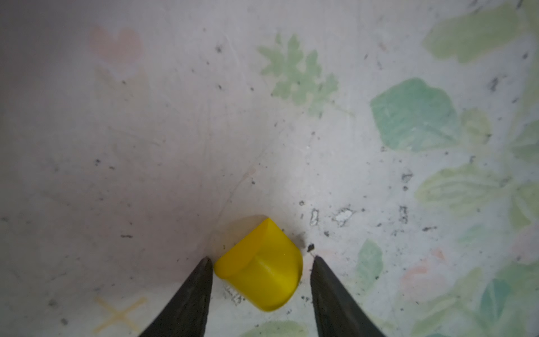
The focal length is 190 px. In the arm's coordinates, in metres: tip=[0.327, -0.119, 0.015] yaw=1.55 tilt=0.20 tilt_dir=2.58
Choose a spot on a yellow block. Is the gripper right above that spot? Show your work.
Yellow block: at (261, 266)
Spot straight below the gripper: (261, 271)
Error right in the picture: about 0.000 m
Error up in the picture: about 0.012 m
Picture right, in the arm's axes = (cos(yaw), sin(yaw)) = (cos(1.55), sin(1.55)) = (0.021, 1.000)
Picture up, in the arm's axes = (-sin(yaw), cos(yaw)) = (-1.000, 0.021)
Move = error right * picture right + error up * picture up = 0.000 * (0.021, 1.000) + 0.012 * (-1.000, 0.021) = (-0.012, 0.000) m
Target = tip + move = (0.327, -0.119) + (-0.012, 0.000) = (0.315, -0.119) m
Distance to move = sqrt((-0.012)^2 + 0.000^2) = 0.012 m
Lined up (within 0.02 m)? 0.012 < 0.02, so yes
